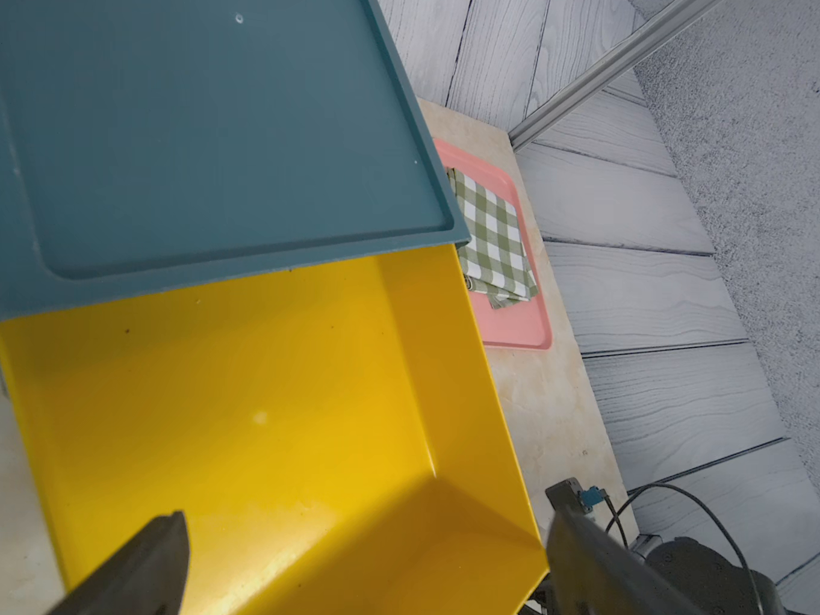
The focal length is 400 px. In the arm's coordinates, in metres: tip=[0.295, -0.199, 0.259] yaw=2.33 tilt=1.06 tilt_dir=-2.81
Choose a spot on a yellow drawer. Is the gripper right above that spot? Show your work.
Yellow drawer: at (267, 416)
Where the gripper would land: (213, 514)
Gap right in the picture ≈ 0.018 m
Gap up in the picture ≈ 0.038 m
Picture right, in the arm's axes = (cos(yaw), sin(yaw)) = (cos(2.33), sin(2.33)) = (-0.688, 0.725)
Picture up, in the arm's axes = (-sin(yaw), cos(yaw)) = (-0.725, -0.688)
Move = gap right × picture right + gap up × picture up = 0.018 × (-0.688, 0.725) + 0.038 × (-0.725, -0.688) = (-0.040, -0.013) m
Goal = tip + move = (0.295, -0.199) + (-0.040, -0.013) = (0.255, -0.212) m
Distance to move = √((-0.040)² + (-0.013)²) = 0.042 m
Lined up (within 0.02 m)? 0.042 ≥ 0.02, so no
